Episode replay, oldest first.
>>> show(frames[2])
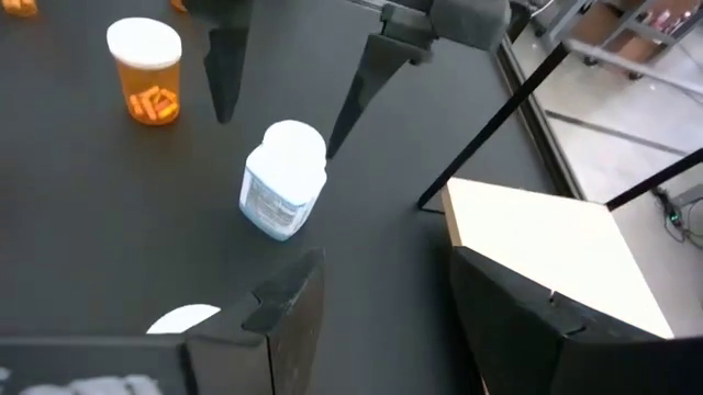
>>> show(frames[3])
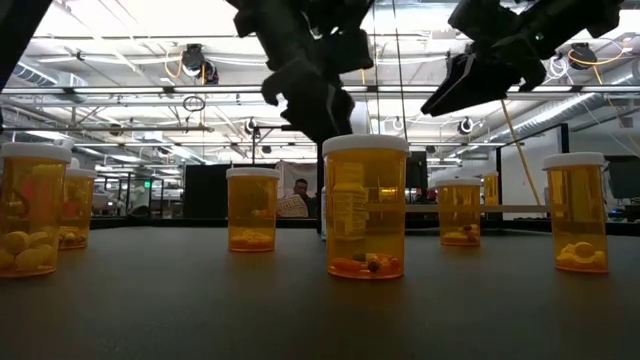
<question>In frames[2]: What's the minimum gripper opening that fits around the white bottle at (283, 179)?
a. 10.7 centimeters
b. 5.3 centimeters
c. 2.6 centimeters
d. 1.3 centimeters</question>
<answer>b</answer>
